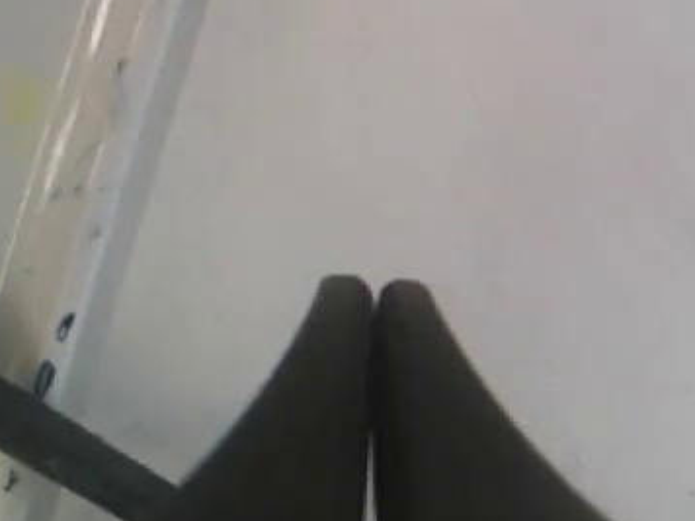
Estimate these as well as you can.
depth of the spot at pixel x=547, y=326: 10.5 inches
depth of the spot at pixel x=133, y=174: 9.1 inches
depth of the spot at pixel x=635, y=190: 10.7 inches
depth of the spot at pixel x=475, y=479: 3.1 inches
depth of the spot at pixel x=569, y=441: 10.7 inches
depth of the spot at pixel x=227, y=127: 9.3 inches
